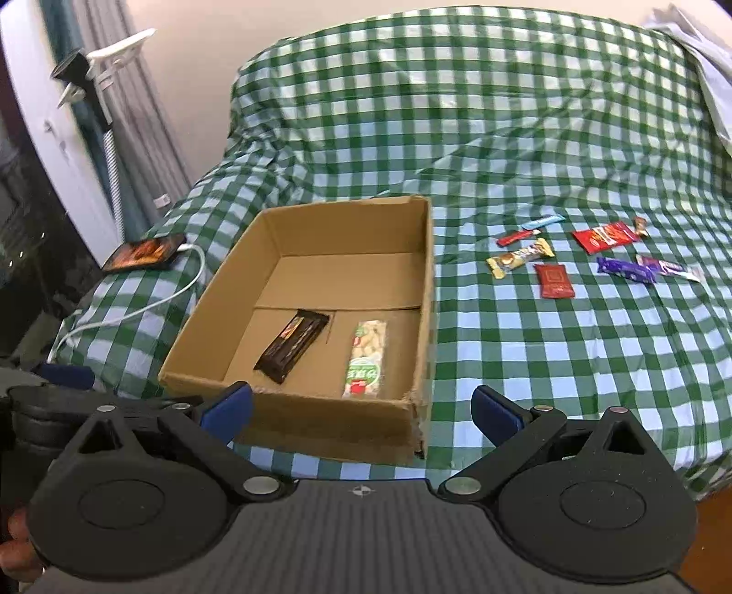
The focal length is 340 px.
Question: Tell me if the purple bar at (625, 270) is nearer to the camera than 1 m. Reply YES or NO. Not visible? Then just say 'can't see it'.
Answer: YES.

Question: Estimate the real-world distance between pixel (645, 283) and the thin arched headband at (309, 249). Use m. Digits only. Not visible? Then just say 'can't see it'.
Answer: can't see it

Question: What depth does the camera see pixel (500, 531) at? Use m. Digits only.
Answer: 0.043

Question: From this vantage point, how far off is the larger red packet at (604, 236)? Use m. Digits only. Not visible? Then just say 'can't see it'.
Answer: 0.517

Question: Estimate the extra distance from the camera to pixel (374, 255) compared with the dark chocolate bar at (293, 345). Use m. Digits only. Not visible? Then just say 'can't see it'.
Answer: 0.136

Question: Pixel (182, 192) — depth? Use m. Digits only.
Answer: 1.020

